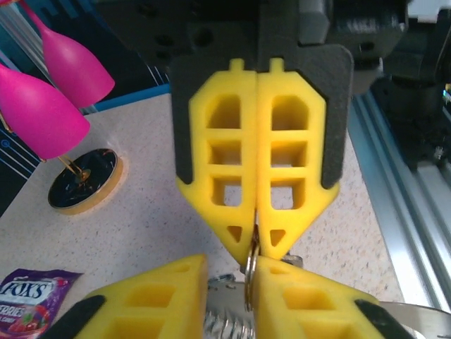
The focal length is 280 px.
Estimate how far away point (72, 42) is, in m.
0.424
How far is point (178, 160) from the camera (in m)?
0.085
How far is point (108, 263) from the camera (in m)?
0.406
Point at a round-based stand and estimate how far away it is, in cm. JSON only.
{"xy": [74, 193], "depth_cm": 51.3}
